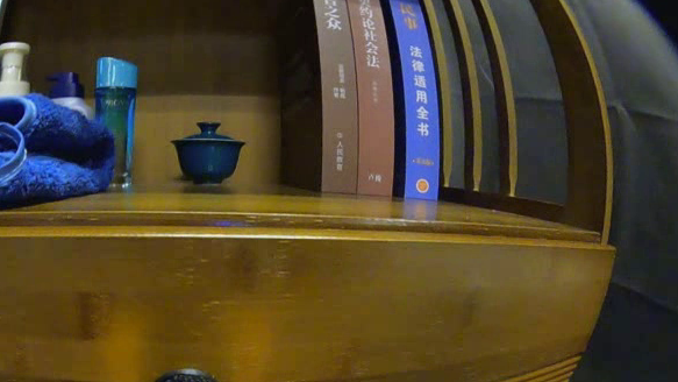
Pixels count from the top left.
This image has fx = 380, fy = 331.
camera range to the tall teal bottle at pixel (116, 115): 0.30 m
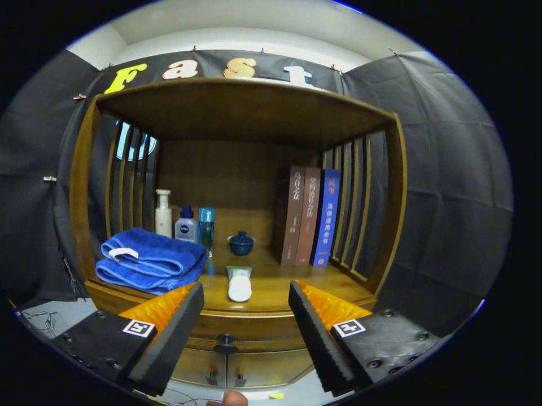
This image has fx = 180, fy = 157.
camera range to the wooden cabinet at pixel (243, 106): 0.29 m
